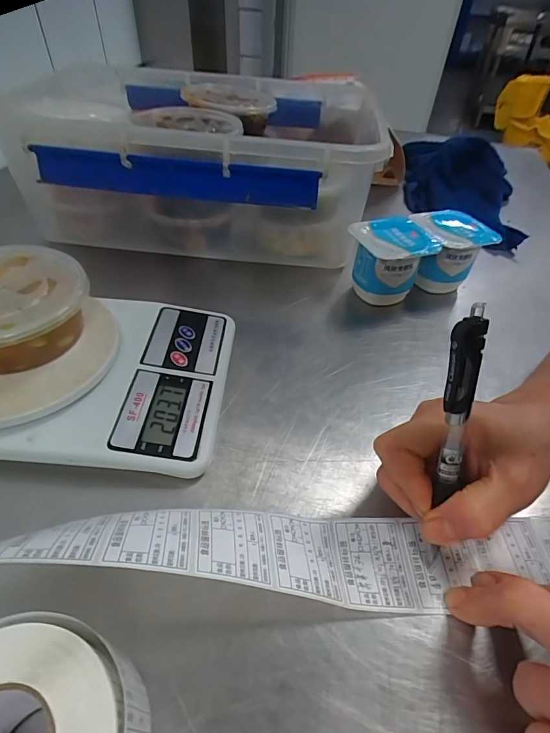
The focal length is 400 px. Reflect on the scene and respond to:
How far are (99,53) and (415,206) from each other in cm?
64.5

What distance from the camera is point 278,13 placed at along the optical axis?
1.548 metres

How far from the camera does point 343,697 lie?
17.8cm

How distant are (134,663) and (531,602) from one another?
18.0cm

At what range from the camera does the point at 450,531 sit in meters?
0.194

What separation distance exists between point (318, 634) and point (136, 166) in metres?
0.376

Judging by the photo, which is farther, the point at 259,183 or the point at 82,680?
the point at 259,183

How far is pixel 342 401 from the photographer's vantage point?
33.9 centimetres

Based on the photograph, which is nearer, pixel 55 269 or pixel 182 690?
pixel 182 690

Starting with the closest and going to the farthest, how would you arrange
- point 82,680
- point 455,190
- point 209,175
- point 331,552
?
point 82,680
point 331,552
point 209,175
point 455,190

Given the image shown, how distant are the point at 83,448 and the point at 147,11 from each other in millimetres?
946

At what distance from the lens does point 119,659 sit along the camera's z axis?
0.599 feet

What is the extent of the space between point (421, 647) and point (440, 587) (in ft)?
0.109

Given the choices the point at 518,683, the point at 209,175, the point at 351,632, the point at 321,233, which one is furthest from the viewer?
the point at 321,233

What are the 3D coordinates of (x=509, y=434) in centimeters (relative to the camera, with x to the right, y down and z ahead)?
(12.5, 3.7, 21.0)

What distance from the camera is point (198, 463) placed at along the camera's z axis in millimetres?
246

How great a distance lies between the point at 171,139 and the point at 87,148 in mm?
73

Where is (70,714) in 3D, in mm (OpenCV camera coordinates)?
(-70, 119, 131)

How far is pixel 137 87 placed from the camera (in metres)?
0.526

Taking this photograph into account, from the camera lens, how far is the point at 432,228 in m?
0.389

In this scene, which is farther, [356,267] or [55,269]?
[356,267]

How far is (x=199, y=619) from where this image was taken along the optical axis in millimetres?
196

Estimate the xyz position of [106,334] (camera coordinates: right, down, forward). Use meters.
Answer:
(-0.124, -0.023, 0.295)
